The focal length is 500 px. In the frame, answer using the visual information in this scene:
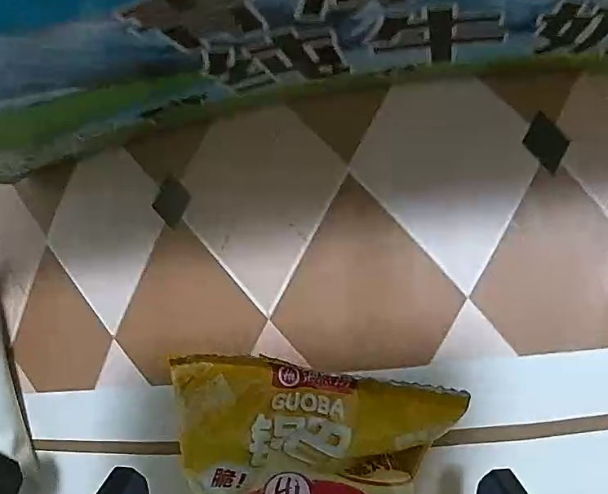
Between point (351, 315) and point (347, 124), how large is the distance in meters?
0.058

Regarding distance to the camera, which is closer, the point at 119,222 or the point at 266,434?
the point at 266,434

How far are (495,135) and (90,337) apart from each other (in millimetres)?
152

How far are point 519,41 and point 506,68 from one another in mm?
19

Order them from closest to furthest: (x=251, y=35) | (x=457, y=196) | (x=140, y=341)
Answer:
(x=251, y=35)
(x=457, y=196)
(x=140, y=341)

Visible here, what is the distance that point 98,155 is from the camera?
0.578ft

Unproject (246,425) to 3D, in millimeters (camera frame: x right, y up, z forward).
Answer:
(-15, -44, 119)

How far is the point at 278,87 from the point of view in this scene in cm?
14.7

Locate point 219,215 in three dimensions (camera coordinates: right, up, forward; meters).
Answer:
(-0.027, 0.010, 0.161)

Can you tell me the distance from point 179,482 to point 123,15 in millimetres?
146

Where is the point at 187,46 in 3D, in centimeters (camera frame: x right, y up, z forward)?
(-2.7, 4.9, 11.3)

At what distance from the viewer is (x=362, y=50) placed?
126 mm

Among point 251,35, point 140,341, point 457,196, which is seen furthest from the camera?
point 140,341

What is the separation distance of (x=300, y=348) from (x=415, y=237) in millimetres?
48

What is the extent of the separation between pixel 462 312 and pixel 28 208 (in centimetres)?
16.8

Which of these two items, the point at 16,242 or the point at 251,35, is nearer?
the point at 251,35

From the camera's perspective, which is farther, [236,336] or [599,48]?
[236,336]

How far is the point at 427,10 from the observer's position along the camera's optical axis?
107 millimetres

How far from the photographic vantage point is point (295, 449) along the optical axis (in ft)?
0.381

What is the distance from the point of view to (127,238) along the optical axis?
170 millimetres

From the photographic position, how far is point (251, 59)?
0.126 metres

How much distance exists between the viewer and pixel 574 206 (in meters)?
0.132

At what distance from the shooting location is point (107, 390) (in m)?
0.169
